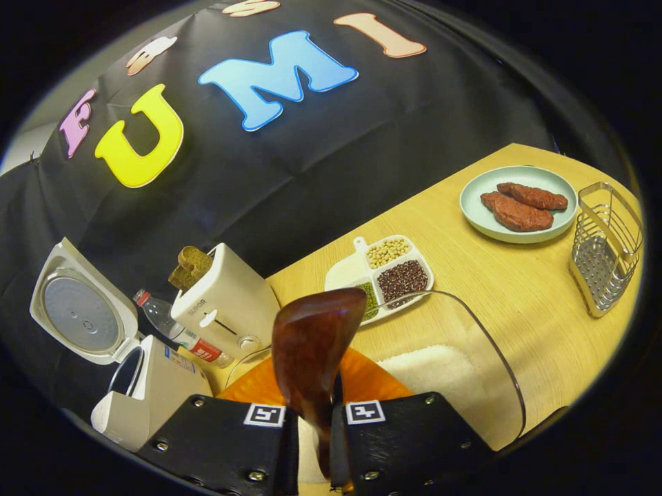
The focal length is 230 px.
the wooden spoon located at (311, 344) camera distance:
6.4 cm.
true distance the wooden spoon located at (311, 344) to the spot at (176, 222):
60.4 cm.
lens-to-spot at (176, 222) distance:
49.1 cm.
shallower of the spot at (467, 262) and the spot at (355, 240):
The spot at (467, 262).
